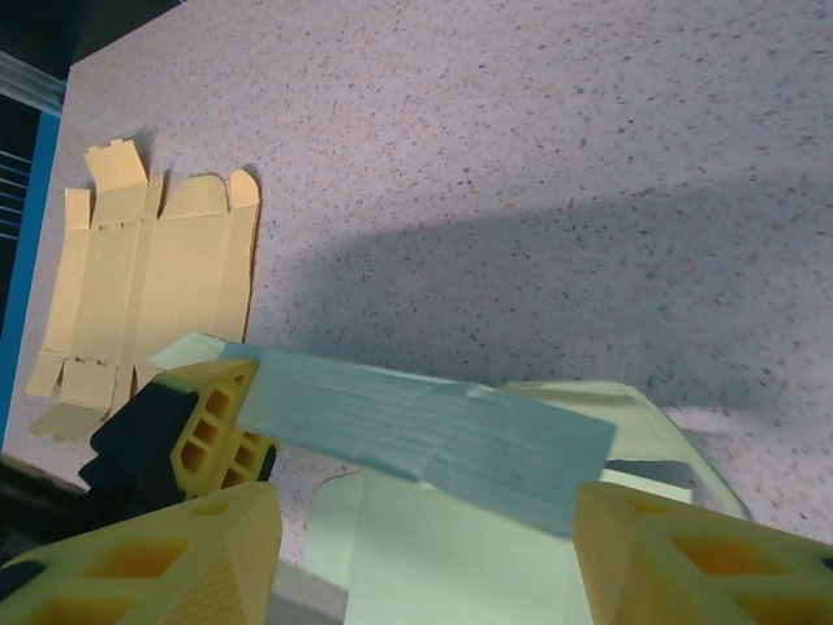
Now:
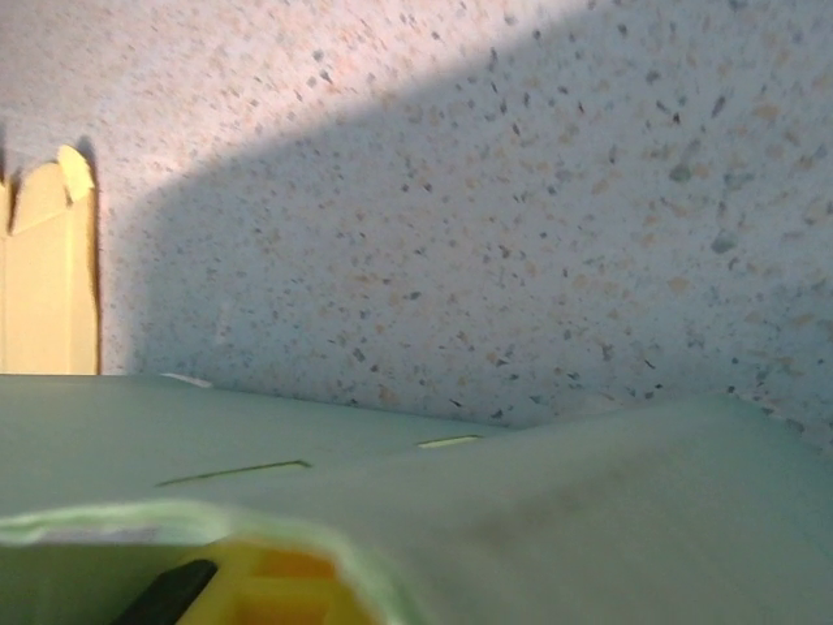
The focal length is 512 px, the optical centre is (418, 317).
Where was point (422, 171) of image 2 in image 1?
[525, 247]
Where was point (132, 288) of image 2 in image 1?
[288, 277]
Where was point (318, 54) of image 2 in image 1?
[466, 169]
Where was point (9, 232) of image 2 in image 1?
[158, 216]
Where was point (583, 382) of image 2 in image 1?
[596, 359]
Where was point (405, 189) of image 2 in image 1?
[513, 255]
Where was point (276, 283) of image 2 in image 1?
[419, 291]
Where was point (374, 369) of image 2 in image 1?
[482, 345]
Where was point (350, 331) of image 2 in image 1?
[469, 324]
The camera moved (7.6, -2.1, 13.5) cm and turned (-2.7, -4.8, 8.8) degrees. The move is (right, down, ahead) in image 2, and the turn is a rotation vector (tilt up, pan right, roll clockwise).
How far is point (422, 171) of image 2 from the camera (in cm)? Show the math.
Match in image 1: (525, 247)
Lens distortion: small
With the camera's turn undone = (525, 247) rotated by (2.7, 4.8, -8.8) degrees = (557, 201)
Shift in x = 557 - 422 = 135 px
Pixels from centre = 557 - 418 = 139 px
Depth = (focal length * move right - pixels from centre * move ahead) / shift = (512 * 7.6 - 139 * 13.5) / 135 = (3891.2 - 1876.5) / 135 = 2014.7 / 135 = 14.9 cm
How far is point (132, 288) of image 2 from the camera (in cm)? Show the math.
Match in image 1: (288, 277)
Lens distortion: small
With the camera's turn undone = (288, 277) rotated by (2.7, 4.8, -8.8) degrees = (326, 271)
Shift in x = 326 - 132 = 194 px
Pixels from centre = 326 - 418 = -92 px
Depth = (focal length * move right - pixels from centre * move ahead) / shift = (512 * 7.6 - (-92) * 13.5) / 194 = (3891.2 - (-1242)) / 194 = 5133.2 / 194 = 26.5 cm
